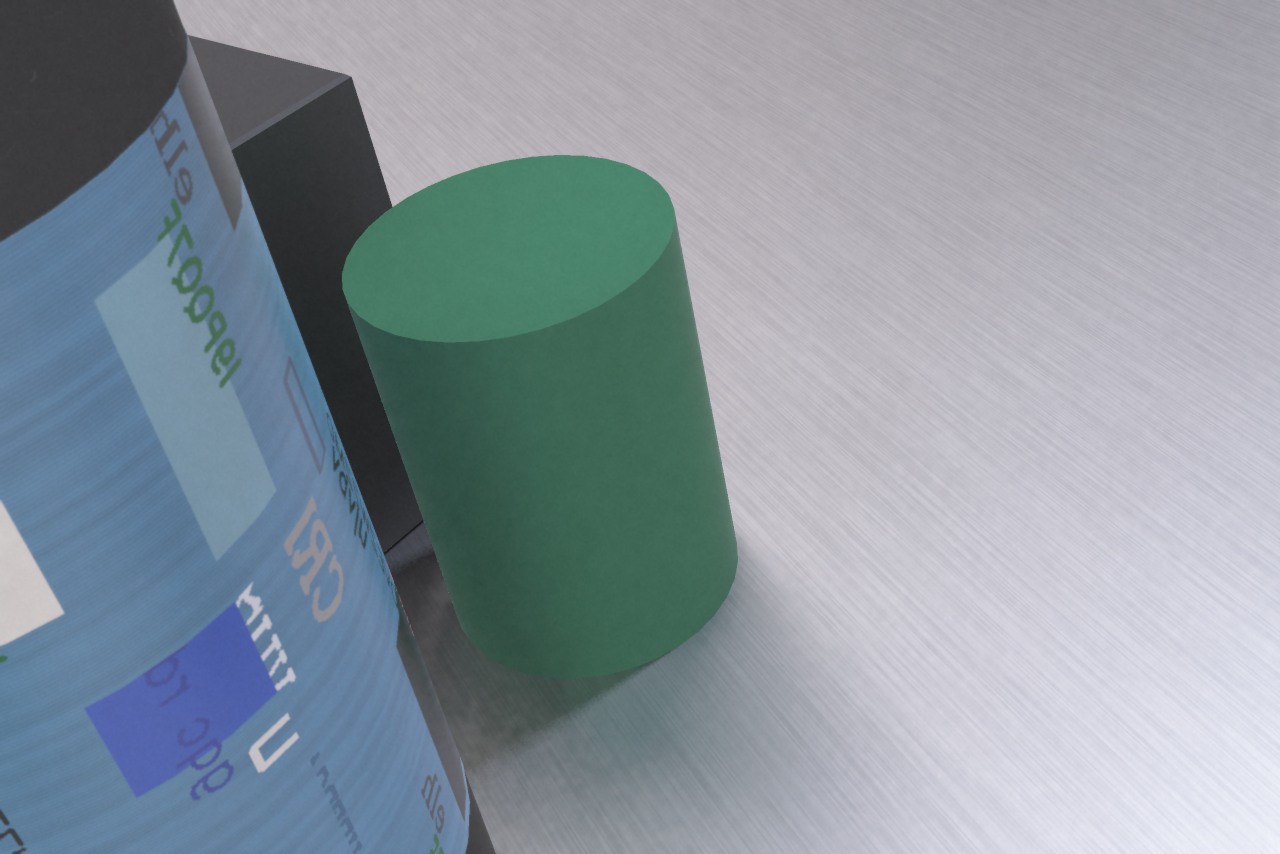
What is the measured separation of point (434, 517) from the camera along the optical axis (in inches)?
10.75

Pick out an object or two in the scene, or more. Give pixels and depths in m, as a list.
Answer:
- cylinder (551, 409): 0.247 m

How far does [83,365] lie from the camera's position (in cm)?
13.4

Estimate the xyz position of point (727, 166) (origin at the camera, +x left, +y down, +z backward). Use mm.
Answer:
(-23, -69, -419)

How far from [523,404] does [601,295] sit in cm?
2.1

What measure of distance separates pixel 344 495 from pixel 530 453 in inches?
3.00

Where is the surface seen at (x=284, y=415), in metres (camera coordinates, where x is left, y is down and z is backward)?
(0.036, -0.001, -0.161)

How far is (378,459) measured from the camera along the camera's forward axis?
310mm

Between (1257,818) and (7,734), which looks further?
(1257,818)

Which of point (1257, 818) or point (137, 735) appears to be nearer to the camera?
point (137, 735)

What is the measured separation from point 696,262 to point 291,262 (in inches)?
5.12

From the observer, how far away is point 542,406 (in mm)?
246

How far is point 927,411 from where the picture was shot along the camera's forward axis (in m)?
0.325

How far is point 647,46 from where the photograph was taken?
485 mm

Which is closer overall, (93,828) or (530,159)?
(93,828)

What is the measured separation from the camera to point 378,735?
7.17 inches

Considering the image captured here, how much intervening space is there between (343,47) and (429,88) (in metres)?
0.054

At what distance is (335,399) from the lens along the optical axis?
0.974ft
